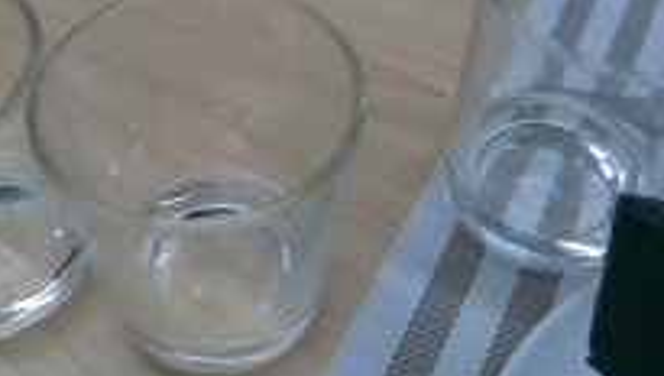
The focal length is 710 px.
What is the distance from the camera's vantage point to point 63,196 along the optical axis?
131 mm

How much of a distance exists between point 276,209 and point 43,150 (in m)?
0.05

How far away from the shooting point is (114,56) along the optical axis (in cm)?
16.8

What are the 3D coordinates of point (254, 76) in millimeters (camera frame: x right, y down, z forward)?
(-21, -30, 186)

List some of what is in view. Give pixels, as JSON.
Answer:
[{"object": "placemat glass", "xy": [629, 63]}]

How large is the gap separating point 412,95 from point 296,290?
119mm

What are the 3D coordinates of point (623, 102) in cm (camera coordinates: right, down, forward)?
(6.3, -1.9, 16.8)

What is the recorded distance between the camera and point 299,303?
0.602 ft

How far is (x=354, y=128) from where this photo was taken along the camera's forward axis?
145 millimetres

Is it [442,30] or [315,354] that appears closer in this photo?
[315,354]

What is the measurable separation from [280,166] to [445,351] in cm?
7.0

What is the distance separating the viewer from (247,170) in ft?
0.69

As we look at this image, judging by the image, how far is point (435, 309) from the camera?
0.710 ft

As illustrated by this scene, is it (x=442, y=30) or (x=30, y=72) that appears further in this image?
(x=442, y=30)

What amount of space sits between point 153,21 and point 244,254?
0.07 metres

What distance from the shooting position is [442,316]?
215 millimetres

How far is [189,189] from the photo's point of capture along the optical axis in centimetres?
21.3

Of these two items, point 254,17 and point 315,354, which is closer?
point 254,17
